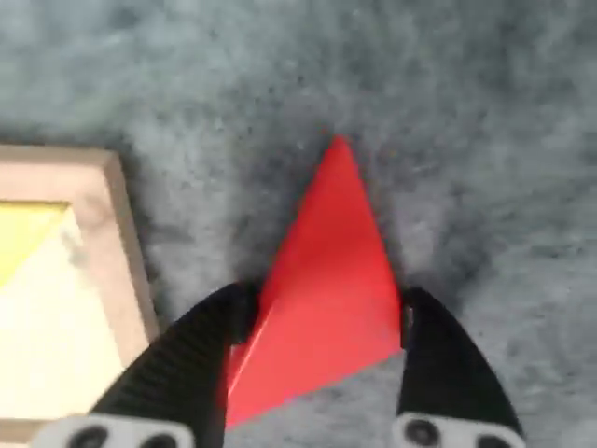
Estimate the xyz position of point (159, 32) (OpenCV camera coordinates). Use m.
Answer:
(-0.027, -0.036, 0.079)

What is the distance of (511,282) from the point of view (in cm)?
11.1

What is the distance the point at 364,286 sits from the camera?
0.106 metres

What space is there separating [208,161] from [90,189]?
2.5cm

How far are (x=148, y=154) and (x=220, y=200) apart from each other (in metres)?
0.019

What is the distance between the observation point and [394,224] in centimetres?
10.2

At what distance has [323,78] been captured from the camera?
8.2cm

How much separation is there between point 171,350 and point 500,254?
8.2 cm

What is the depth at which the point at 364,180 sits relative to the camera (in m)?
0.095

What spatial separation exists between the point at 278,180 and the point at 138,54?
3.7 cm

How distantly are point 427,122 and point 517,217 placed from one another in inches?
1.33

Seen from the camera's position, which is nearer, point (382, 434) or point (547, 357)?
point (547, 357)

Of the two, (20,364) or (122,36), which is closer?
(122,36)

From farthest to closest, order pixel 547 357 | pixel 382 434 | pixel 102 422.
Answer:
pixel 382 434
pixel 547 357
pixel 102 422

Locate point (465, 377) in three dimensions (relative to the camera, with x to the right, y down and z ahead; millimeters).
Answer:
(32, 31, 87)

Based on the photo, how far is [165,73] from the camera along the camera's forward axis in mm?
83

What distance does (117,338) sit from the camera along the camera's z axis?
117 millimetres

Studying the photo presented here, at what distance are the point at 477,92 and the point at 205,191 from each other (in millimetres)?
62

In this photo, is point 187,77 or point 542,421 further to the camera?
point 542,421

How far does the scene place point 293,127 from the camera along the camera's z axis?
8.8cm

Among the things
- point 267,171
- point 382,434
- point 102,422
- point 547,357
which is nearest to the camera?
point 102,422

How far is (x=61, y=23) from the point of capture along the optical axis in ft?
0.257

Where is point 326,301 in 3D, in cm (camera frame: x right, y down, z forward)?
(0.5, 2.0, 10.7)
